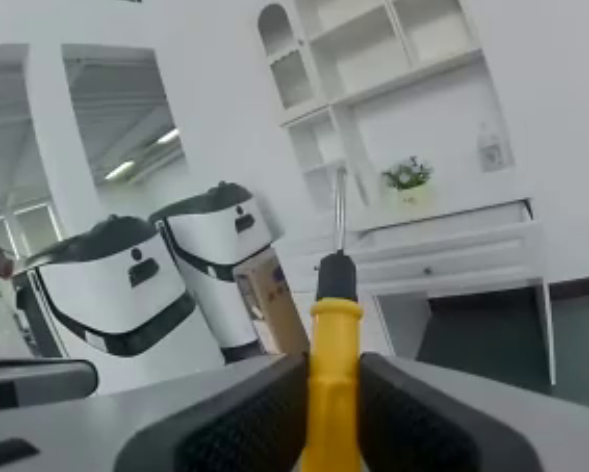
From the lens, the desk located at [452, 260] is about 72.9 cm away.
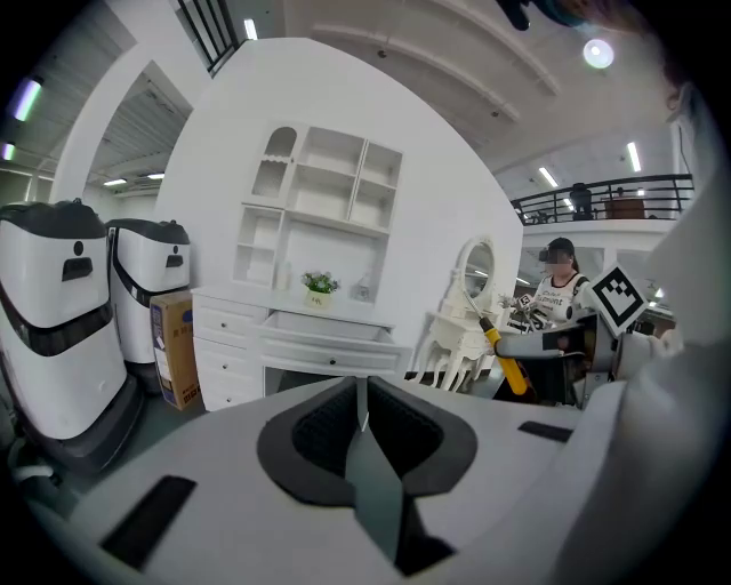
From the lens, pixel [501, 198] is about 158.0 cm away.
